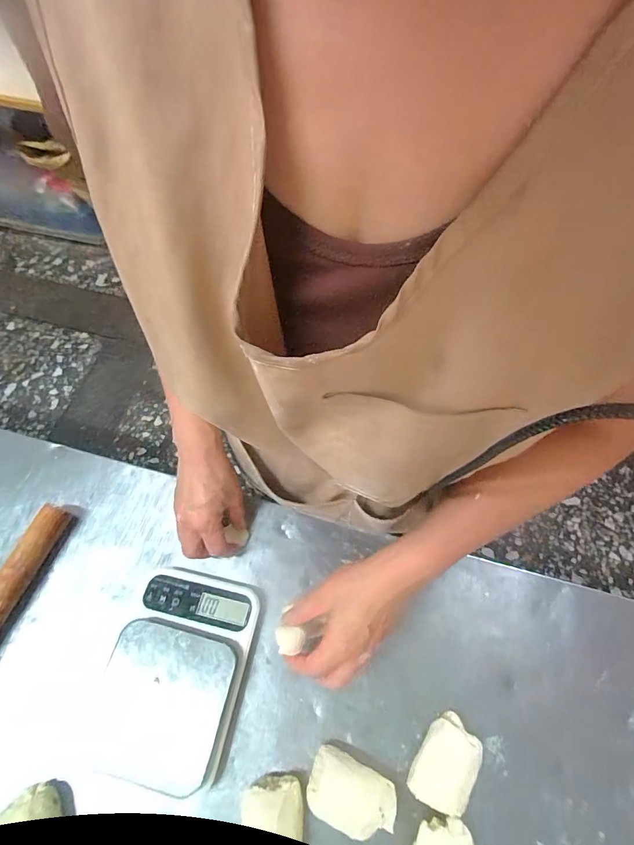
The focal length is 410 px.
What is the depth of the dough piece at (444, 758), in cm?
38.0
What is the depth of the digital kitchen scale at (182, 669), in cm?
40.9
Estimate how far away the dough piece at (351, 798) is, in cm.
36.5
